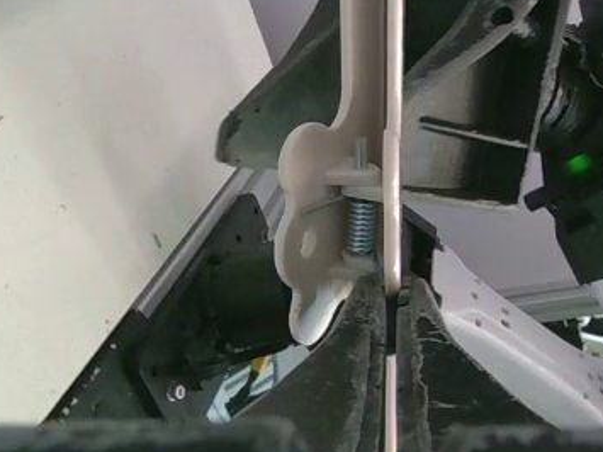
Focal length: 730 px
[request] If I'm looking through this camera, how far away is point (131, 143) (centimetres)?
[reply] 45.4 cm
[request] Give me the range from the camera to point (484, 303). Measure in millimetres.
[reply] 464 mm
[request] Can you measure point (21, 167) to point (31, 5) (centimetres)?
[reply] 8.7 cm
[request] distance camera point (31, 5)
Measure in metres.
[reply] 0.390 m
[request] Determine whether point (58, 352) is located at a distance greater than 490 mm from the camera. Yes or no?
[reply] no
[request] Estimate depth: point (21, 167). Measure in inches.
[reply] 14.5 in
